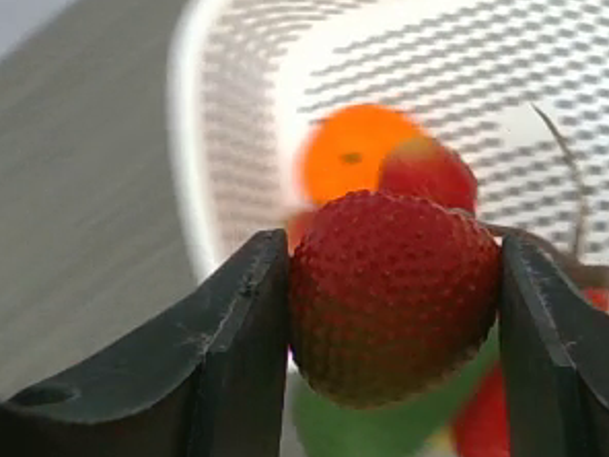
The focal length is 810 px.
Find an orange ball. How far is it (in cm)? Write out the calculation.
Location: (344, 151)
Edge pixels: (309, 196), (389, 110)
Apparent size = √((389 − 309)² + (196 − 110)²) = 117 px
Physical size ≈ 6.4 cm
Depth = focal length × physical size ÷ apparent size = 810 × 6.4 ÷ 117 = 44.3 cm
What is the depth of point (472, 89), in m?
0.495
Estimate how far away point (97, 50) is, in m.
0.567
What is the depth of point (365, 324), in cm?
13.1
